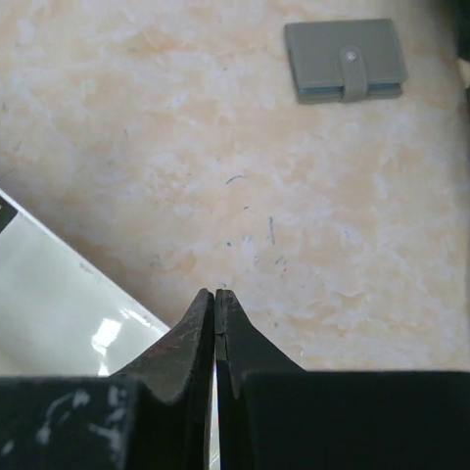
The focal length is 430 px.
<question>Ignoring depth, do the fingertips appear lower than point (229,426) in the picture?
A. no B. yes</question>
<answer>A</answer>
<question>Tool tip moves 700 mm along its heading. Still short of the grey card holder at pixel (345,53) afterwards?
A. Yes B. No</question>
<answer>B</answer>
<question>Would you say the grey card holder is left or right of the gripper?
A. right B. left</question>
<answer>A</answer>
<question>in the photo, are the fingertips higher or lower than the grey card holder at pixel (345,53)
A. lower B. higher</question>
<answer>A</answer>
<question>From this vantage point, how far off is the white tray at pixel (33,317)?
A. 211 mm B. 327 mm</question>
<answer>B</answer>
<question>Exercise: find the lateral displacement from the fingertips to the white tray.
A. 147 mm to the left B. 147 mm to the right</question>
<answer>A</answer>
